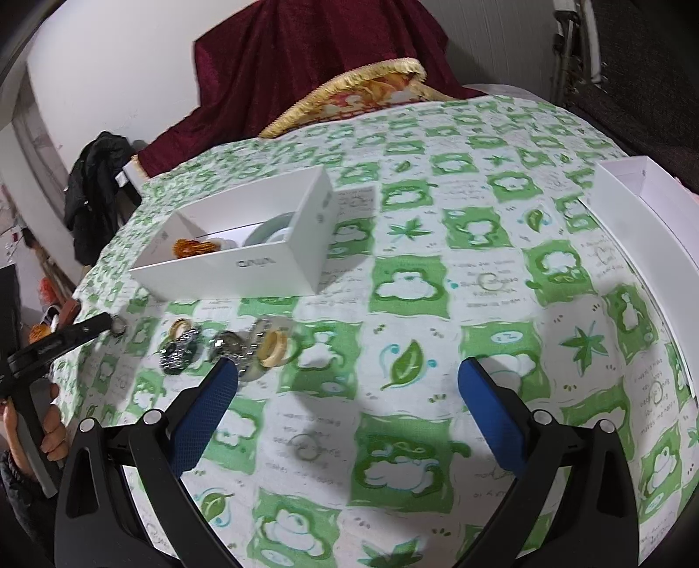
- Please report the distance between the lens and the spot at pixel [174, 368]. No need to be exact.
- Its depth is about 15 centimetres.
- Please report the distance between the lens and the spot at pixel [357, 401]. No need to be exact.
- Its depth is about 12 centimetres.
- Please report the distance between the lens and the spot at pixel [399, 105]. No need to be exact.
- Its depth is about 39 centimetres.
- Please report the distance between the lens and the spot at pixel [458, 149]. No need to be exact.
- Its depth is about 24 centimetres.
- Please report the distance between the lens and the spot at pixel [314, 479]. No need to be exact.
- Its depth is about 10 centimetres.
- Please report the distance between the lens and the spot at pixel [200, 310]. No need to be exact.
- Its depth is about 19 centimetres.
